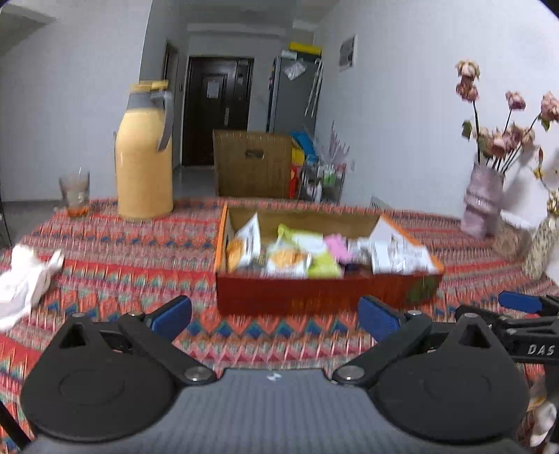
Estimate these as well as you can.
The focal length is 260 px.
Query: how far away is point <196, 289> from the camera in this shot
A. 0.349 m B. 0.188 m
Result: A. 0.349 m
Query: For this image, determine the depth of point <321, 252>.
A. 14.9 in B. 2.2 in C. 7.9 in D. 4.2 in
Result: A. 14.9 in
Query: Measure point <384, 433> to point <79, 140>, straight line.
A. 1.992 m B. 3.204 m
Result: B. 3.204 m
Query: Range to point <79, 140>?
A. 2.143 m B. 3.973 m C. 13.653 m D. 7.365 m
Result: A. 2.143 m
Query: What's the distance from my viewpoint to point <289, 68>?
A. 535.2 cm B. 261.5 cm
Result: B. 261.5 cm
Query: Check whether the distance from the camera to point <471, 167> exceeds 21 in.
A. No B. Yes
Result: B. Yes
